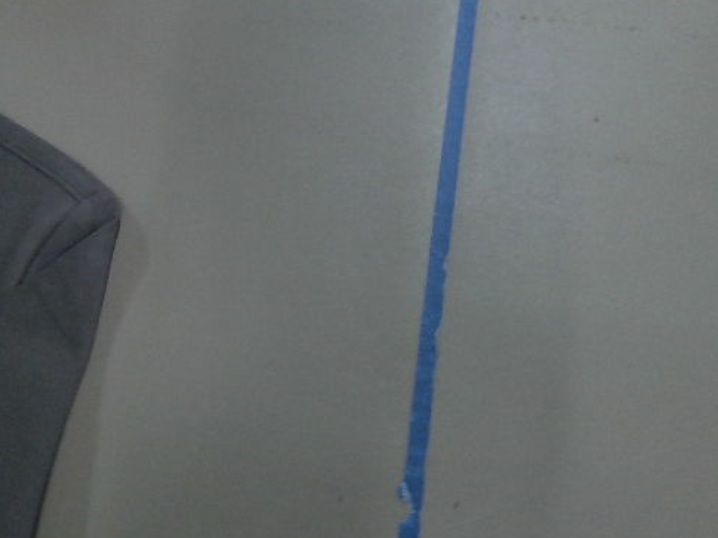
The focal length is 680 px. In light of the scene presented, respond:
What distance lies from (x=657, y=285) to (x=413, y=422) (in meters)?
0.143

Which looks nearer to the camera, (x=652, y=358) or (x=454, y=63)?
(x=652, y=358)

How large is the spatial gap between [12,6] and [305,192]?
0.213 metres

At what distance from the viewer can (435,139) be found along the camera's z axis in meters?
0.370

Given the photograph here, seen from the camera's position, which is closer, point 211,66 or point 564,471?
point 564,471

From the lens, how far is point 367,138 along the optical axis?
1.217ft

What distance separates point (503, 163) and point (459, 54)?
0.226 feet

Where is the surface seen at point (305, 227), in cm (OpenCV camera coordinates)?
(-2.9, -2.2, 36.0)

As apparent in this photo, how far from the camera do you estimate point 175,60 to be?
0.383 meters

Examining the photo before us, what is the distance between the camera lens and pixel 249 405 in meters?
0.340

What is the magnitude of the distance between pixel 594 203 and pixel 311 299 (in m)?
0.158

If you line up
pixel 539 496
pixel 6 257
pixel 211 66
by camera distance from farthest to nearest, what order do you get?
pixel 211 66
pixel 6 257
pixel 539 496

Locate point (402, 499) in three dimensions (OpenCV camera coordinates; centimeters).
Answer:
(2.1, 11.0, 32.9)

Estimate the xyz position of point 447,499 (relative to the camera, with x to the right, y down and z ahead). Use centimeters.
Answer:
(4.2, 11.0, 32.9)

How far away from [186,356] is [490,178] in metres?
0.185

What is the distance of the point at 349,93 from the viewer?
0.377 m

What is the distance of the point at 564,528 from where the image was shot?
32.6 cm

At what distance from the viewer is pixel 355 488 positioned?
33.1 centimetres

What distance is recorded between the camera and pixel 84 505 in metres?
0.330

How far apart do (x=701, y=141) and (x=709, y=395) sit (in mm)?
134

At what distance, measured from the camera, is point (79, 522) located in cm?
32.8

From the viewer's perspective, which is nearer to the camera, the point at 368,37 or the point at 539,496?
the point at 539,496

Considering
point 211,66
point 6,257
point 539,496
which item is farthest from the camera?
point 211,66
